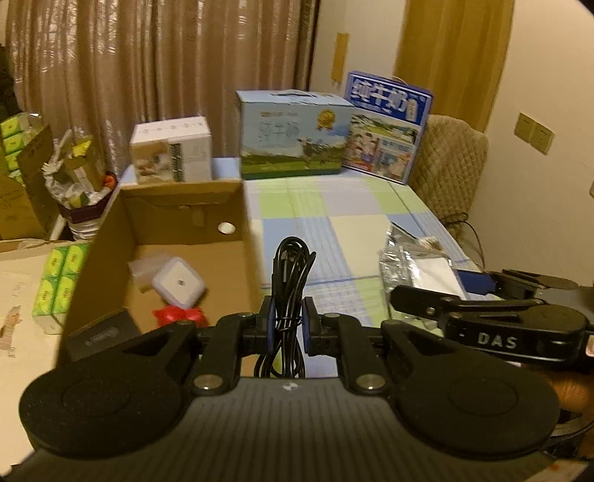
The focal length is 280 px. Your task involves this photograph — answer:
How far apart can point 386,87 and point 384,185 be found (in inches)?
10.64

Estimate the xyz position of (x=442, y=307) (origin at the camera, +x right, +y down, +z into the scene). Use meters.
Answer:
(0.085, 0.041, 0.134)

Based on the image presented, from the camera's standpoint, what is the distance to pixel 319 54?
117.2 cm

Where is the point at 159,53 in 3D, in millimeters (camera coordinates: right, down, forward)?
(-658, -915, 1060)

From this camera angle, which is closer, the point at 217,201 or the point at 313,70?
the point at 217,201

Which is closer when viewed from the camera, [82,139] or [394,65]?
[394,65]

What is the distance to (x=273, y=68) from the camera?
1.304 m

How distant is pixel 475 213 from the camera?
97.7cm

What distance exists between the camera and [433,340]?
76 millimetres

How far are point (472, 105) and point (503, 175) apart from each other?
29.1 centimetres

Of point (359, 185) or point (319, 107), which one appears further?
point (359, 185)

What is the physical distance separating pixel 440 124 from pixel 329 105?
43.2 centimetres

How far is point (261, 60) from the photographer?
1.259m

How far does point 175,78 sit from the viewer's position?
48.27 inches

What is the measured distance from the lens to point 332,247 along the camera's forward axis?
0.520 m

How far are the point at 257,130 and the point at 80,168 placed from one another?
777mm

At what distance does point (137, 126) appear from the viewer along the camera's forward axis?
568 millimetres

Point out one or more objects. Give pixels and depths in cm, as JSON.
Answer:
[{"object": "open brown cardboard box", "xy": [186, 208], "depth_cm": 42.9}]
